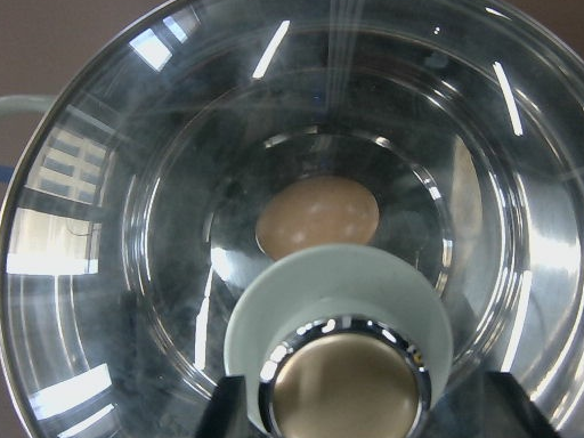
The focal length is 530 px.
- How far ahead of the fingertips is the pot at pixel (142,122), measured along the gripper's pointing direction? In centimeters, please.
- About 6.1 cm
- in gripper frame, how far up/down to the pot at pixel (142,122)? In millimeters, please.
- 86 mm up
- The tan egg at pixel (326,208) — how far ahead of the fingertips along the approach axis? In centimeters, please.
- About 9.8 cm
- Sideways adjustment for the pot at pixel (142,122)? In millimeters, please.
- 85 mm to the left
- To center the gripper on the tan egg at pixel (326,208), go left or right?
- Left
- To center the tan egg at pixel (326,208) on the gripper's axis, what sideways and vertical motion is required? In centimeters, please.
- 1.1 cm to the left, then 4.7 cm up
